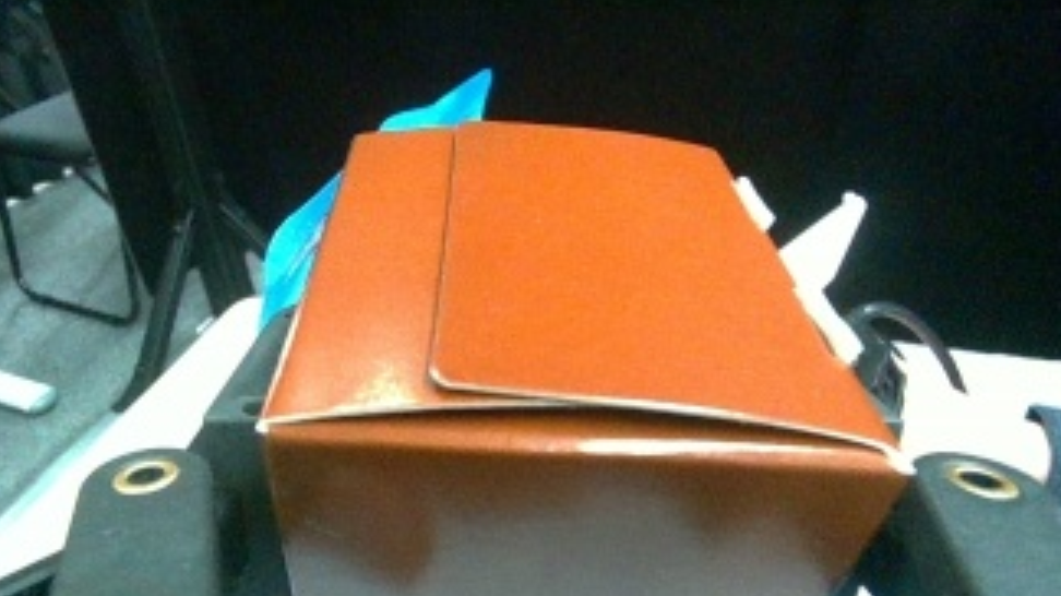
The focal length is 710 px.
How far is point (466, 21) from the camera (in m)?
1.140
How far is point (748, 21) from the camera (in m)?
1.005
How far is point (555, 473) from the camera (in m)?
0.065
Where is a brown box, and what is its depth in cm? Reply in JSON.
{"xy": [587, 476], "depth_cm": 6.5}
